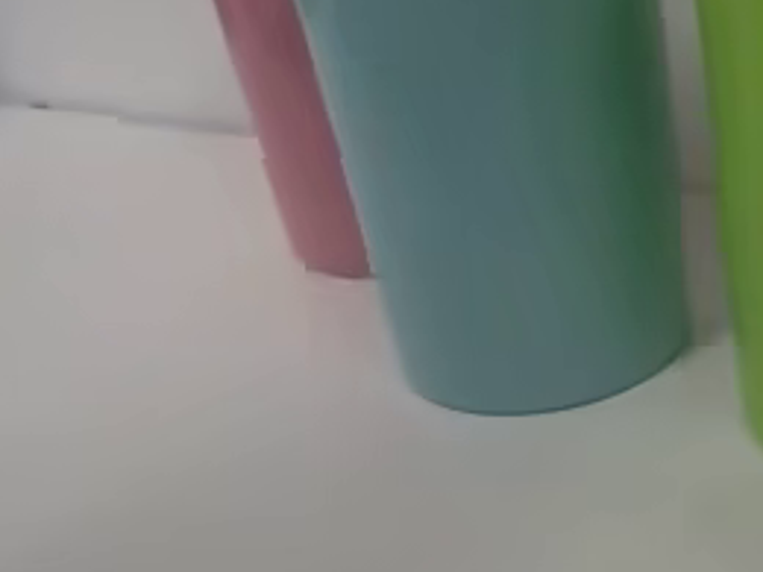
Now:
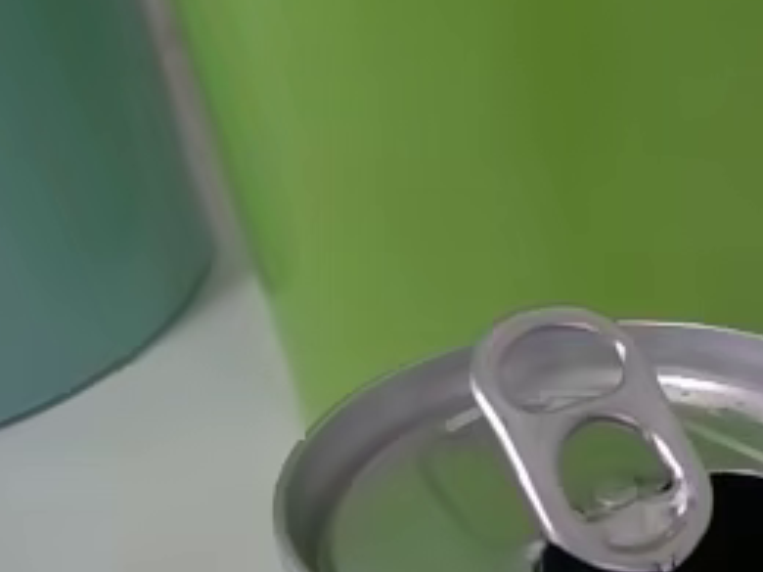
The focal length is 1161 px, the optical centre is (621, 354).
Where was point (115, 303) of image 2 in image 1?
[647, 345]
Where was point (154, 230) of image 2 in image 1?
[670, 307]
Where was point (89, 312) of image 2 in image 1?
[634, 348]
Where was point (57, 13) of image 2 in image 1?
[646, 190]
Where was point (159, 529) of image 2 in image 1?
[670, 464]
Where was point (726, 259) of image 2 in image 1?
out of view
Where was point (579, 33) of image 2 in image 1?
out of view
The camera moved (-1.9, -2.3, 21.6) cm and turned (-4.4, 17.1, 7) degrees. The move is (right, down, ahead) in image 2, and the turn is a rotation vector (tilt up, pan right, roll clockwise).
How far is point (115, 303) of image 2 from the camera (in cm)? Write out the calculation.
Match in image 1: (647, 345)
Lens distortion: small
Without the rotation = (647, 345) rotated by (4.4, -17.1, -7) degrees = (285, 272)
Parallax in x = 285 − 115 = 170 px
Pixels from centre = 285 − 621 = -336 px
Depth = (focal length × move right − pixels from centre × move ahead) / parallax = (1161 × (-1.9) − (-336) × 21.6) / 170 = (-2205.9 − (-7257.6)) / 170 = 5051.7 / 170 = 29.7 cm
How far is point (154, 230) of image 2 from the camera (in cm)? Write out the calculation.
Match in image 1: (670, 307)
Lens distortion: small
Without the rotation = (670, 307) rotated by (4.4, -17.1, -7) degrees = (305, 230)
Parallax in x = 305 − 154 = 151 px
Pixels from centre = 305 − 621 = -316 px
Depth = (focal length × move right − pixels from centre × move ahead) / parallax = (1161 × (-1.9) − (-316) × 21.6) / 151 = (-2205.9 − (-6825.6)) / 151 = 4619.7 / 151 = 30.6 cm
